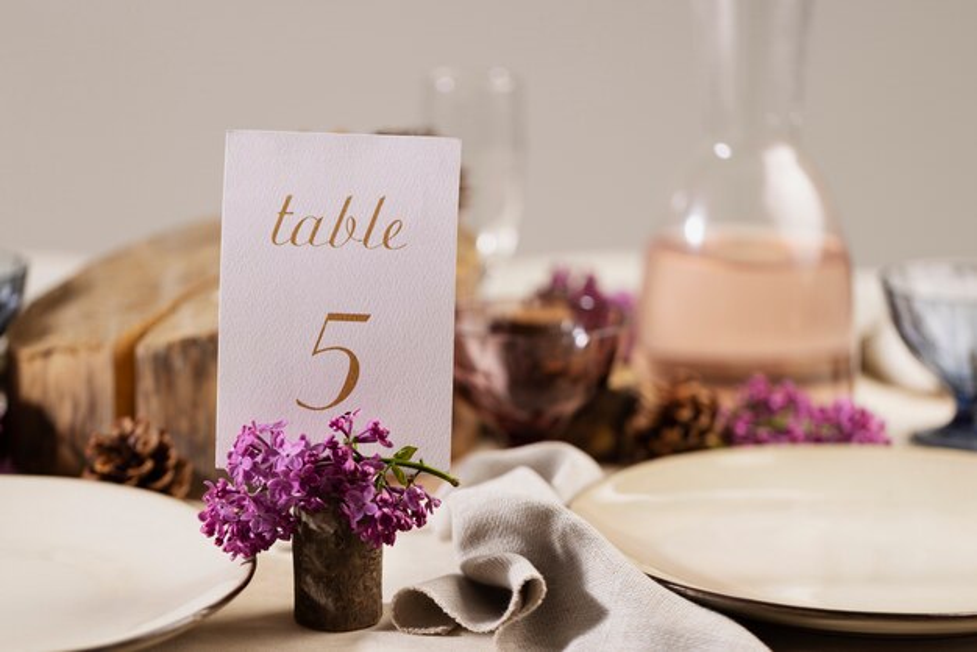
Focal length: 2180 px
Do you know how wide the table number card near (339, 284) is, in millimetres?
103
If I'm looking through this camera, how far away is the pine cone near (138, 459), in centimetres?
114.3
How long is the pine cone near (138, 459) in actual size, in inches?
2.2
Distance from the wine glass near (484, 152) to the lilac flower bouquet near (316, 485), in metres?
0.616
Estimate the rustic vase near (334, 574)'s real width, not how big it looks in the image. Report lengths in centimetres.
4.0
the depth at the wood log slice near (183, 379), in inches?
47.6
